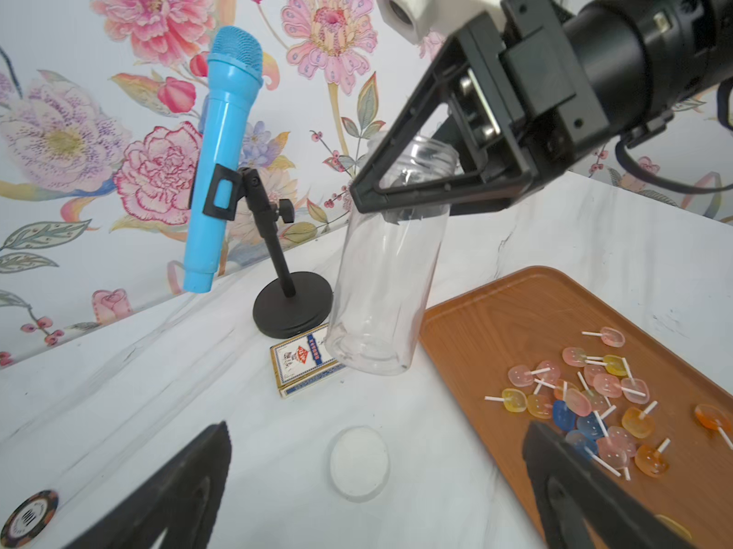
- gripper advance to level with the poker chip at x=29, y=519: 9cm
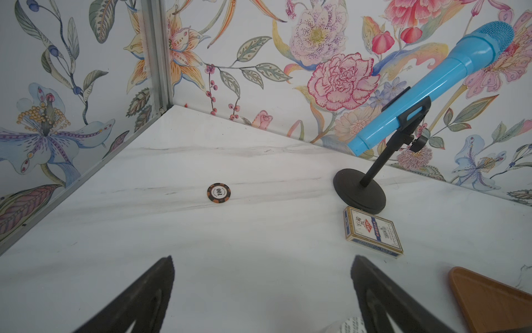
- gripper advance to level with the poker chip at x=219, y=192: 21cm
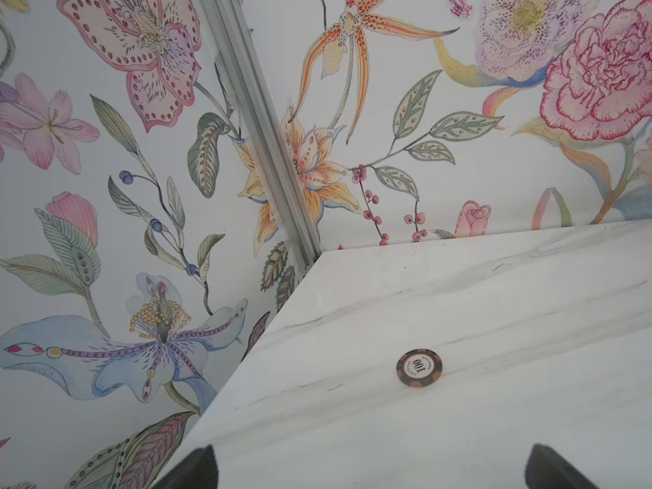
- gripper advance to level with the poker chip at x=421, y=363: 17cm
